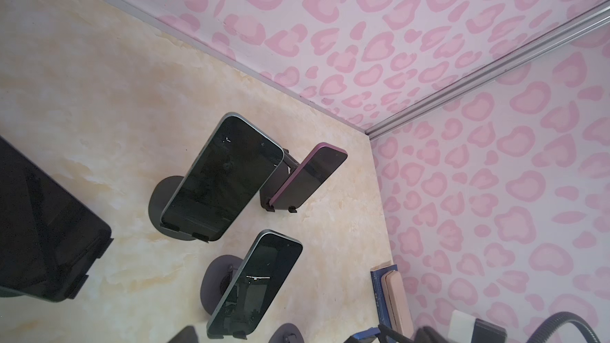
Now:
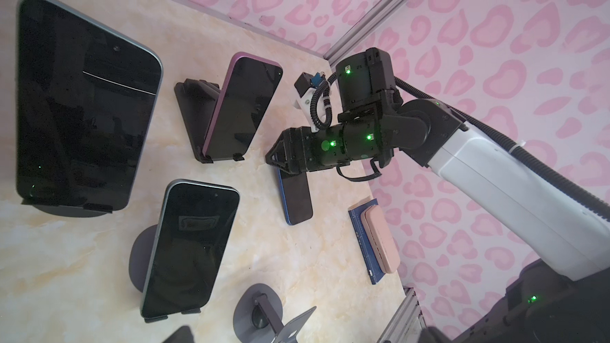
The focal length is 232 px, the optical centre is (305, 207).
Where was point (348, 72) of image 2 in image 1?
moved
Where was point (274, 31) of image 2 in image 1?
[330, 109]
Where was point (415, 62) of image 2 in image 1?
[445, 153]
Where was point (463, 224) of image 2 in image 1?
[479, 308]
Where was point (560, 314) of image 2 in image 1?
moved
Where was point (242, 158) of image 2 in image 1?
[295, 210]
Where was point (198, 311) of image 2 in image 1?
[244, 338]
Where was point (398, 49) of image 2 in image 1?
[431, 140]
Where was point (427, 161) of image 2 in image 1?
moved
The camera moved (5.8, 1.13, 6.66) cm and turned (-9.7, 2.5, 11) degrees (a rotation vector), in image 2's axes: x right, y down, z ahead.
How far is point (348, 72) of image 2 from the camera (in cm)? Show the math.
In image 1: it moved, so can't triangulate
Depth ≈ 30.3 cm
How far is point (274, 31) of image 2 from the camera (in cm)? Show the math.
In image 1: (330, 109)
Lens distortion: small, but non-square pixels can throw off triangulation
Depth ≈ 56.4 cm
